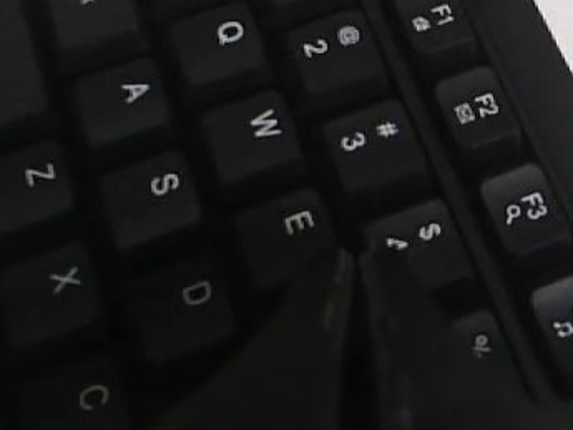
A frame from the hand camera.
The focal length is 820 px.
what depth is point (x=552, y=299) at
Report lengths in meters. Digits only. 0.132
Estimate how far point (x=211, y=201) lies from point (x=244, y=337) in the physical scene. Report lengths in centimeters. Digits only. 2.4
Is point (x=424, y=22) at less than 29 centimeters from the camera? Yes.
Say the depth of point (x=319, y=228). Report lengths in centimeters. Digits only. 13.9
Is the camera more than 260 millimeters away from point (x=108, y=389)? No.
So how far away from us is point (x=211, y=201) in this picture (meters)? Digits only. 0.143
